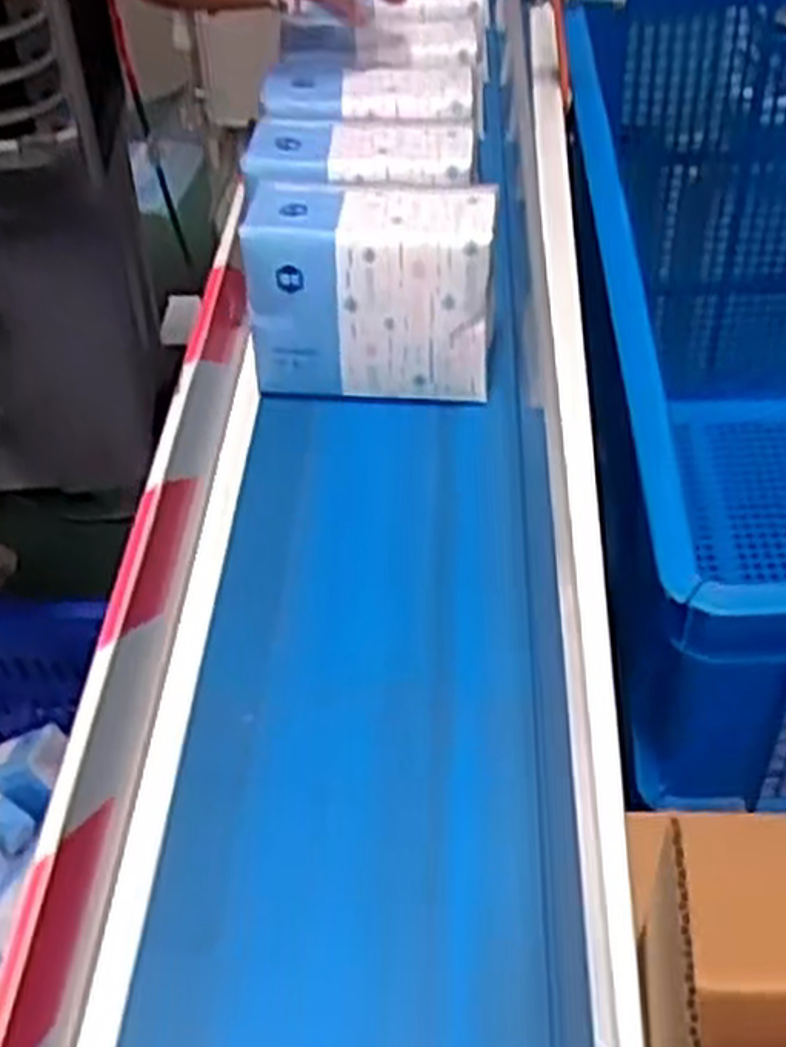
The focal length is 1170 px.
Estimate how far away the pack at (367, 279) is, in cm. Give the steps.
Edges: (246, 292), (492, 292)
Actual span ≈ 12.5 cm
Apparent span = 492 - 246 = 246 px
Distance = focal length × actual span / apparent span = 1170 × 12.5 / 246 = 59.5 cm
